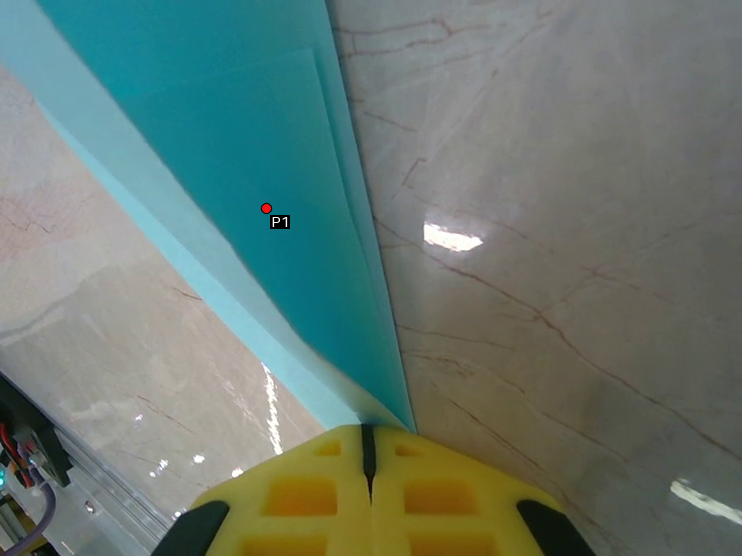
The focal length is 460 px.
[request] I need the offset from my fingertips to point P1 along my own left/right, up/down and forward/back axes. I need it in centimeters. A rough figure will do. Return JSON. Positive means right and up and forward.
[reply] {"right_cm": -2, "up_cm": 5, "forward_cm": 1}
